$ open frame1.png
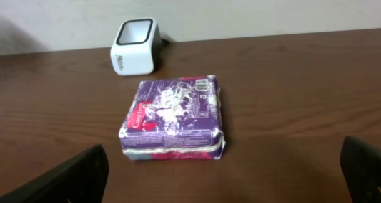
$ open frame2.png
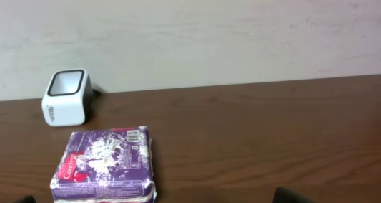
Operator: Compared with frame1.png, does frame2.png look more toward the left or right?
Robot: Right.
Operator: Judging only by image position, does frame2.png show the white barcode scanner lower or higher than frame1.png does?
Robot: Lower.
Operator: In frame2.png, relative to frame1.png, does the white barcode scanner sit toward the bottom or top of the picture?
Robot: Bottom.
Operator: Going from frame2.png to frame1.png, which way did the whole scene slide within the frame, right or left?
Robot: Right.
